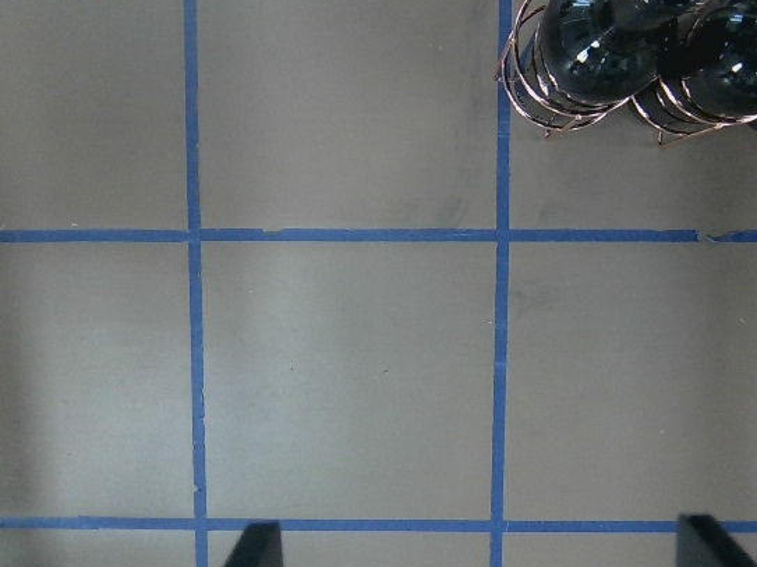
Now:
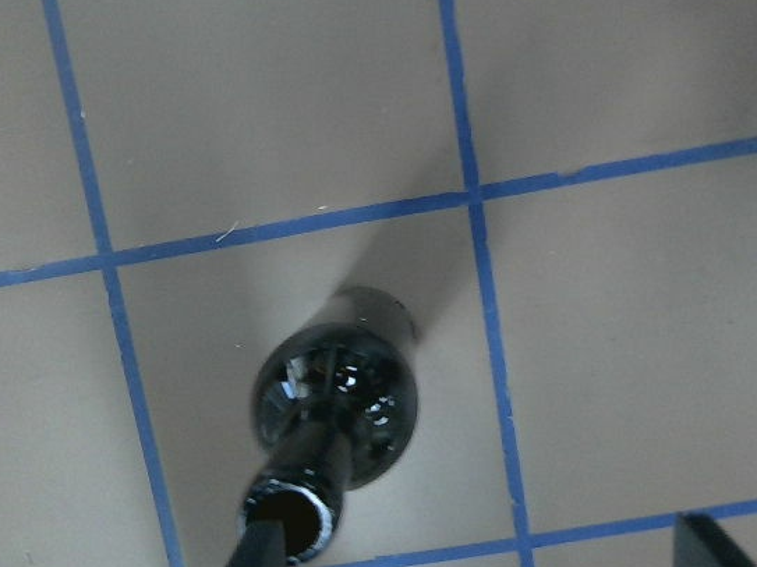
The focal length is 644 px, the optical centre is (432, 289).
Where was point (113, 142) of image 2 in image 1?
out of view
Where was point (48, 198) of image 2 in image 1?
out of view
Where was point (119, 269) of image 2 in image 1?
out of view
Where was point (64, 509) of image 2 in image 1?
out of view
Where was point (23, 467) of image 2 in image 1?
out of view
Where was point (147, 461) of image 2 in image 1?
out of view
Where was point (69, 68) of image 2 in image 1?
out of view
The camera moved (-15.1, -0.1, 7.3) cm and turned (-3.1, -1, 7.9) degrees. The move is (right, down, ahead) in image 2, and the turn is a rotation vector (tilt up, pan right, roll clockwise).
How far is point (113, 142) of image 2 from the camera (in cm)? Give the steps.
Same point in image 1: out of view, so can't triangulate
Depth ≈ 43.2 cm
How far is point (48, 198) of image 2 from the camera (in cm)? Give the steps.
Same point in image 1: out of view, so can't triangulate
Depth ≈ 43.8 cm
